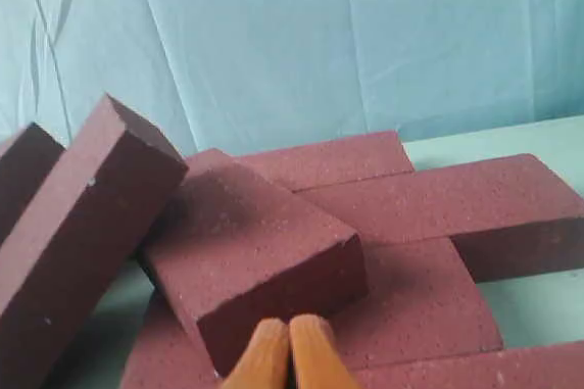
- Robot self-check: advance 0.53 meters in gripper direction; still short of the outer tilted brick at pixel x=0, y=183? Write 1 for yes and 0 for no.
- 0
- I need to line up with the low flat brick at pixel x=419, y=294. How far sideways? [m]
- Right by 0.086 meters.
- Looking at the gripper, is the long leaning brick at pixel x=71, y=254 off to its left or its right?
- Left.
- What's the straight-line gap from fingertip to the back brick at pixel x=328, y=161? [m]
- 0.434 meters.
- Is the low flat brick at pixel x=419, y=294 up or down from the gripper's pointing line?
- Down.
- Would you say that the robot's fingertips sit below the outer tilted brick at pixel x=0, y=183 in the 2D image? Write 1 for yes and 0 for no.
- 1.
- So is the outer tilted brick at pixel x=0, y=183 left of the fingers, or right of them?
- Left.
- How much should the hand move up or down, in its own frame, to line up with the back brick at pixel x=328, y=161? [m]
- Down by 0.057 meters.
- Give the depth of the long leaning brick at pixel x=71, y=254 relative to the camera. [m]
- 0.331 meters.
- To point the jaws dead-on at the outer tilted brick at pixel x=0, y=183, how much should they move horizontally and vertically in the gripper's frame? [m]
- Left by 0.256 meters / down by 0.053 meters.
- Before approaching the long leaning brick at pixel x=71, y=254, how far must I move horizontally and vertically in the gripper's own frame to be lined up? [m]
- Left by 0.142 meters / down by 0.064 meters.
